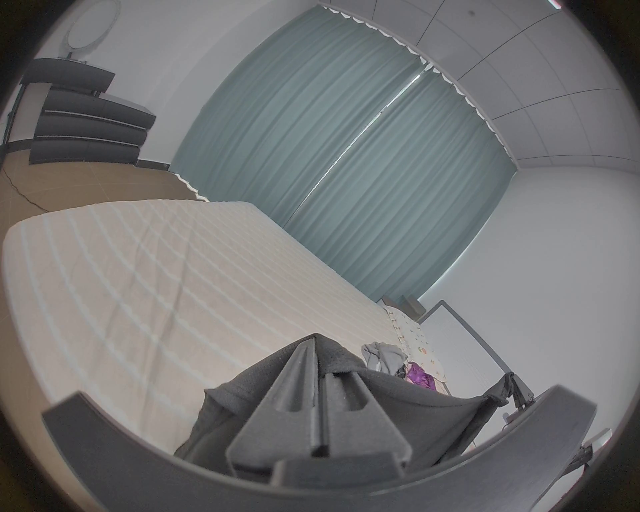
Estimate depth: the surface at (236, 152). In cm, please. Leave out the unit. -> 149.4
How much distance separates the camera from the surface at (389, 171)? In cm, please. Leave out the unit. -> 147.7
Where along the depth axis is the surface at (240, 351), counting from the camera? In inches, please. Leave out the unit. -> 13.8
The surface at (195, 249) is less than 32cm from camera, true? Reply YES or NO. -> NO
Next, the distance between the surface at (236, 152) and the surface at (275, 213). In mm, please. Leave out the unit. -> 768
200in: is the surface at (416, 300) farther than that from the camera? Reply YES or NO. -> NO
